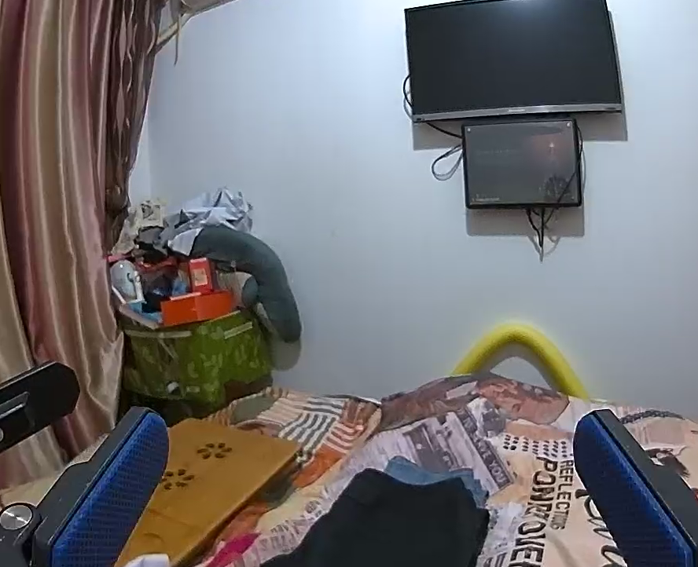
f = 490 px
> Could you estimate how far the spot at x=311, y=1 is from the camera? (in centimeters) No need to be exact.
178 cm
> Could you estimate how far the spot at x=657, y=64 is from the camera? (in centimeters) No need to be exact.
129 cm
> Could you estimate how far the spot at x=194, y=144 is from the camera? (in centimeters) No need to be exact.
211 cm
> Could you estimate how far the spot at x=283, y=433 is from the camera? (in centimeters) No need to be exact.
114 cm
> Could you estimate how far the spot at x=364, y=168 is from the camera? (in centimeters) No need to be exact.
180 cm
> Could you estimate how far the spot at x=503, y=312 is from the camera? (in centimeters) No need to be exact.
166 cm
